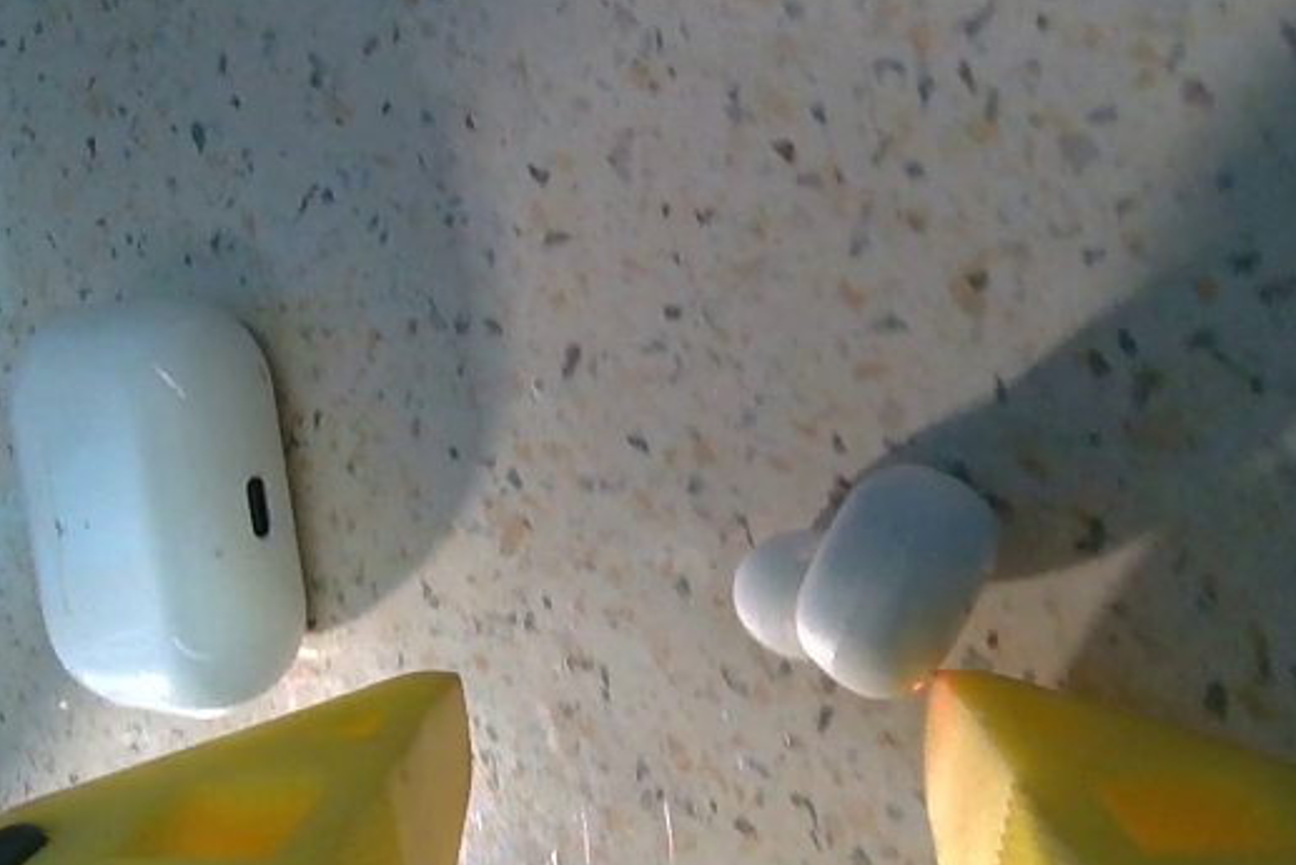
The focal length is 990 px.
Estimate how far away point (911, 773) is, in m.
0.101
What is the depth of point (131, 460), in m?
0.129
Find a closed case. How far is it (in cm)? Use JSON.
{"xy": [156, 500], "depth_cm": 12.9}
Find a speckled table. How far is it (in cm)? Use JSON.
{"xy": [928, 48], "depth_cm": 9.1}
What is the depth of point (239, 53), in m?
0.138
